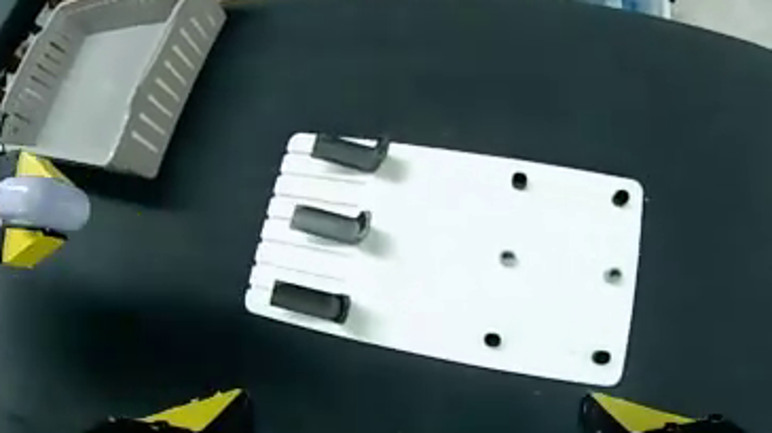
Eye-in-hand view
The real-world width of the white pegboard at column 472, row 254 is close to 6 in.
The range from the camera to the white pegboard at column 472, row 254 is 13 in.
